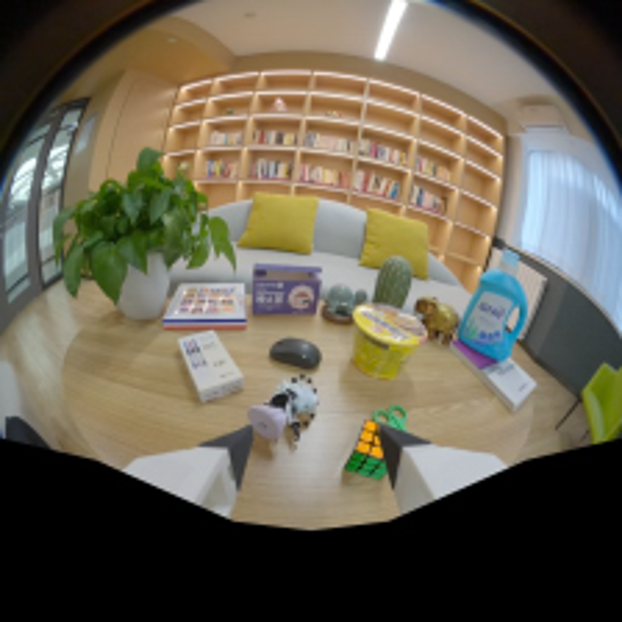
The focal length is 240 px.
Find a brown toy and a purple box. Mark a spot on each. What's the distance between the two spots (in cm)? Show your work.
Brown toy: pixel (440, 320), depth ≈ 54.7 cm
Purple box: pixel (287, 290), depth ≈ 56.8 cm
Offset in the image plane ≈ 38.5 cm
Depth offset = 56.8 - 54.7 = 2.1 cm
Total distance = √(offset in the image plane² + depth offset²) = √(38.5² + 2.1²) = 38.6 cm
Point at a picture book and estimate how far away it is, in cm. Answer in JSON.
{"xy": [206, 304], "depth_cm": 54.0}
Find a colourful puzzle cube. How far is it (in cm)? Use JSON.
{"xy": [367, 448], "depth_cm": 24.1}
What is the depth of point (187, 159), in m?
2.231
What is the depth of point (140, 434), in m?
0.241
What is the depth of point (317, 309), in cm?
64.1
